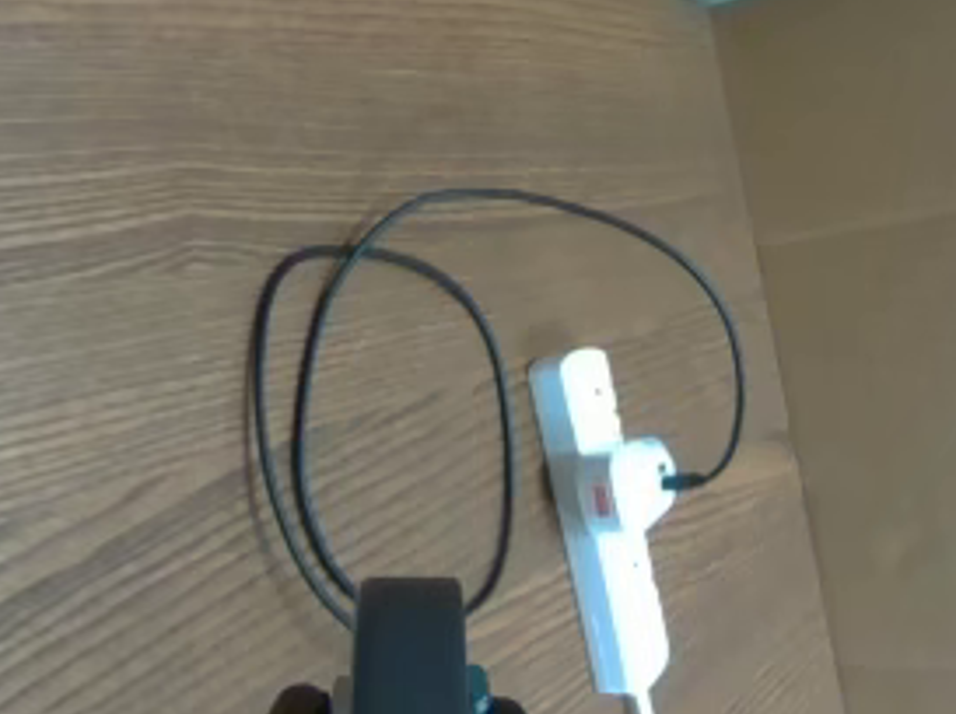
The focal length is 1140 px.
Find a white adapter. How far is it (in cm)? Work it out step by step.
Pixel: (607, 470)
Edge pixels: (584, 352), (655, 677)
Apparent size = √((655 − 584)² + (677 − 352)²) = 333 px
Physical size ≈ 20.5 cm
Distance from the camera = focal length × physical size / apparent size = 1140 × 20.5 / 333 = 70.2 cm
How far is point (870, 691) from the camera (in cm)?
100.1
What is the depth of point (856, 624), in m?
1.001
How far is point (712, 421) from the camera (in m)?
0.877
